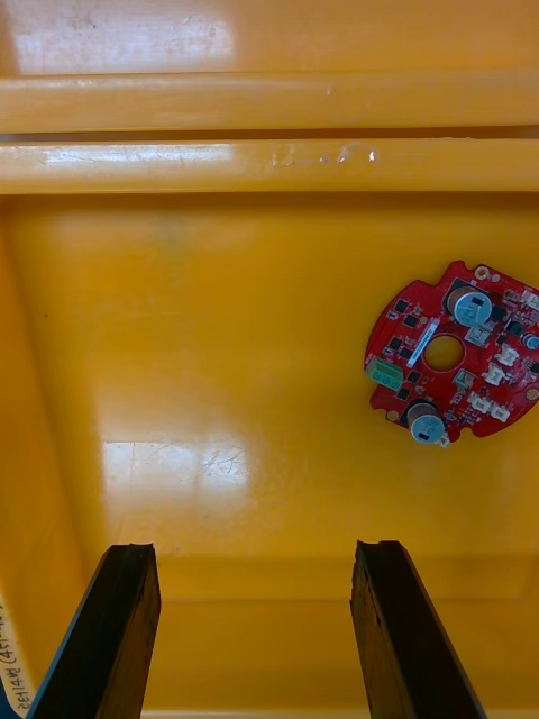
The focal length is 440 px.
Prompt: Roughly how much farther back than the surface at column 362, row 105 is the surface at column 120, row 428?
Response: 12.1 cm.

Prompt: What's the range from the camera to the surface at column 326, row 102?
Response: 12.8 cm.

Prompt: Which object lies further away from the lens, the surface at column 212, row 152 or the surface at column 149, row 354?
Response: The surface at column 149, row 354.

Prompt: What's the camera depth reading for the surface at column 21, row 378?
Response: 22.5 cm.

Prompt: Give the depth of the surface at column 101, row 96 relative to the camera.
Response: 12.8 cm.

